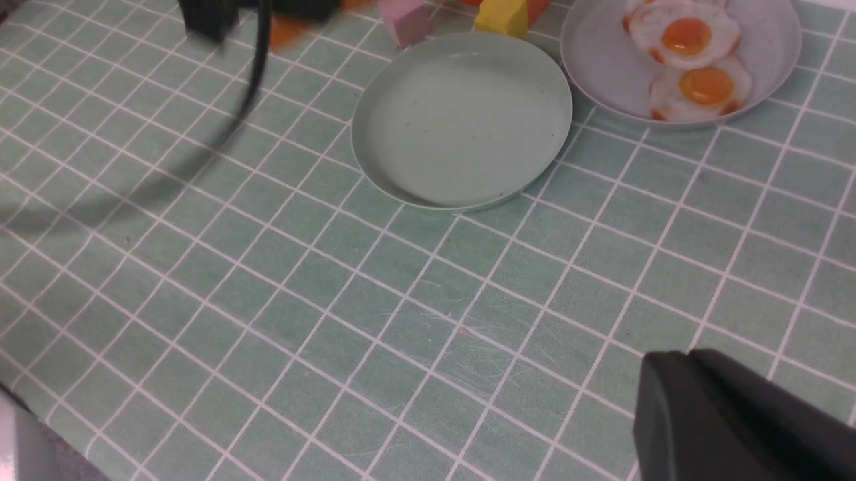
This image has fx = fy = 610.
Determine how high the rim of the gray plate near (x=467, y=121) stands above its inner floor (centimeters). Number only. 1.4
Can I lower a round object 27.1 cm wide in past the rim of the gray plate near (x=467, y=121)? no
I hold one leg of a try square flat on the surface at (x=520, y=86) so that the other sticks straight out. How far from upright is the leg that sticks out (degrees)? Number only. 5
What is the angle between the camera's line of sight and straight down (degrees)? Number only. 32
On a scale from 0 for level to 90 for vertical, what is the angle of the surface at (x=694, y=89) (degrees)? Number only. 6
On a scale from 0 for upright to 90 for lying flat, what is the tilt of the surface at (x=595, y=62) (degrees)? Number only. 86
